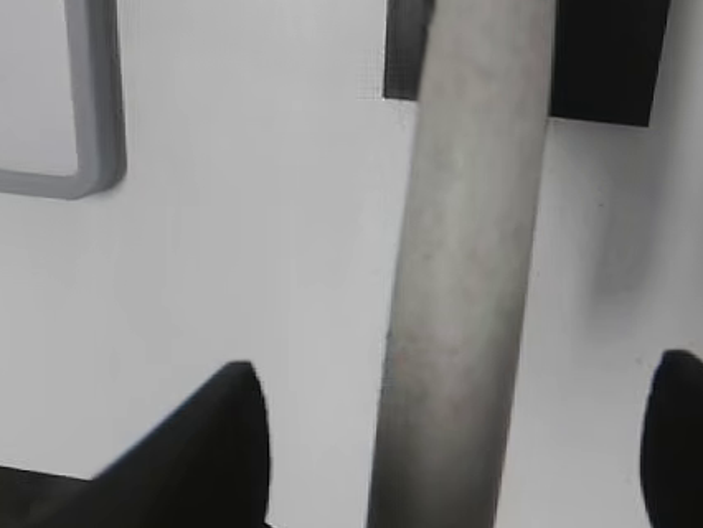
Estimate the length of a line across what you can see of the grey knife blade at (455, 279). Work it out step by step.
True size ≈ 1.8 cm
Edge pixels: (396, 272), (527, 288)
Apparent size = sqrt((527 - 396)^2 + (288 - 272)^2) = 132 px
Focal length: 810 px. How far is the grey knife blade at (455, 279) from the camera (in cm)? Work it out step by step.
Depth = focal length * true size / apparent size = 810 * 1.8 / 132 = 11.0 cm
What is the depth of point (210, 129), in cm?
25.4
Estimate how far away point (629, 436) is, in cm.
27.8
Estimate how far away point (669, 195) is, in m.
0.245
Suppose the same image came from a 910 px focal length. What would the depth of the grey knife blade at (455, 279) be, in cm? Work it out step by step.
Depth = focal length * true size / apparent size = 910 * 1.8 / 132 = 12.4 cm
